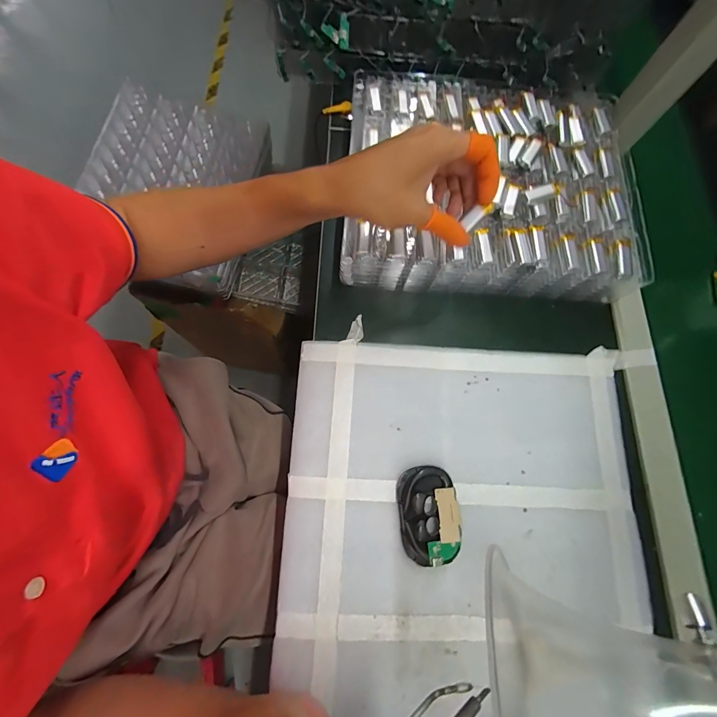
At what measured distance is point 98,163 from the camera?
58.1cm

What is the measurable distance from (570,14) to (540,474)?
0.531m

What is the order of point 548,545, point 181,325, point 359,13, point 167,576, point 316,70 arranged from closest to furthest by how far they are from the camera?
point 548,545
point 167,576
point 359,13
point 316,70
point 181,325

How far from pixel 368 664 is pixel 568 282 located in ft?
1.362

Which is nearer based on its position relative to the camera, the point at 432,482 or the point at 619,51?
the point at 432,482

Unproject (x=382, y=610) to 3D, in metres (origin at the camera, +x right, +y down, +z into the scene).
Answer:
(0.021, 0.220, 0.294)

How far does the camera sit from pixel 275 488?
0.462 metres

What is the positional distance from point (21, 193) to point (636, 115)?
594 mm

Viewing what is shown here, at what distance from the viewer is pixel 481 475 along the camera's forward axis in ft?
1.090

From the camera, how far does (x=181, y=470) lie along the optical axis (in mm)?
411

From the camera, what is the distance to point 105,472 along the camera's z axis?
26.1 cm

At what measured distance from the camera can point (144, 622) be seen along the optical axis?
1.129ft

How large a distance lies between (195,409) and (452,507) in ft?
1.113

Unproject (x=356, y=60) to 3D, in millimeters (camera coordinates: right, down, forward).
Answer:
(-3, -394, 445)

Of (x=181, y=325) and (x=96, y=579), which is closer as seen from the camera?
(x=96, y=579)

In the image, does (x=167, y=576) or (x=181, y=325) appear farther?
(x=181, y=325)

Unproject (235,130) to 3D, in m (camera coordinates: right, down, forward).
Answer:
(-0.227, -0.420, 0.620)

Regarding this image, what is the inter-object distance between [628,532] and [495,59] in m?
0.582

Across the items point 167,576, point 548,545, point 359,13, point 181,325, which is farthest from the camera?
point 181,325

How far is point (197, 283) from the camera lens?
58.9cm

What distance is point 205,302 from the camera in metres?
0.646

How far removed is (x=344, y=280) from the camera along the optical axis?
37.7 cm

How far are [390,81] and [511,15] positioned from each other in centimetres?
16.2
